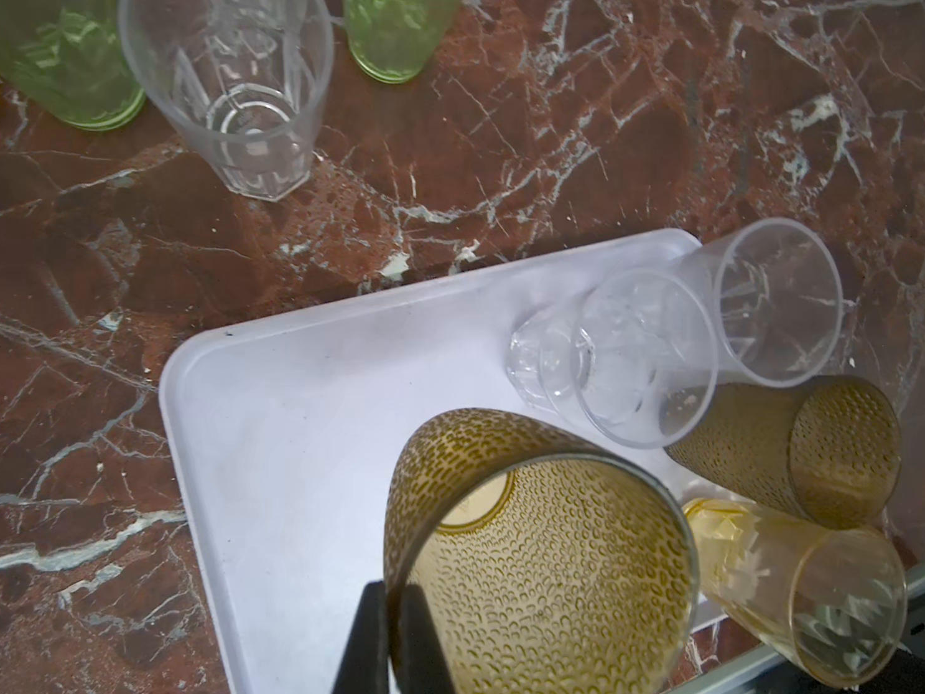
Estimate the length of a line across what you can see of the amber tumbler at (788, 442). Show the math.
Actual size ≈ 6.7 cm
Opposite edges: (767, 505), (810, 380)
Size in the image = √((810 − 767)² + (505 − 380)²) = 132 px
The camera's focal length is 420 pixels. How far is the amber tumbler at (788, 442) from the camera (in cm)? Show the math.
Distance = focal length × actual size ÷ size in the image = 420 × 6.7 ÷ 132 = 21.3 cm
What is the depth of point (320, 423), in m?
0.265
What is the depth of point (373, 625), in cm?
7.9
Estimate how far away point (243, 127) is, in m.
0.254
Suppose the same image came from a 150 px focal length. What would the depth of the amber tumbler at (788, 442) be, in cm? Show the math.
Distance = focal length × actual size ÷ size in the image = 150 × 6.7 ÷ 132 = 7.6 cm
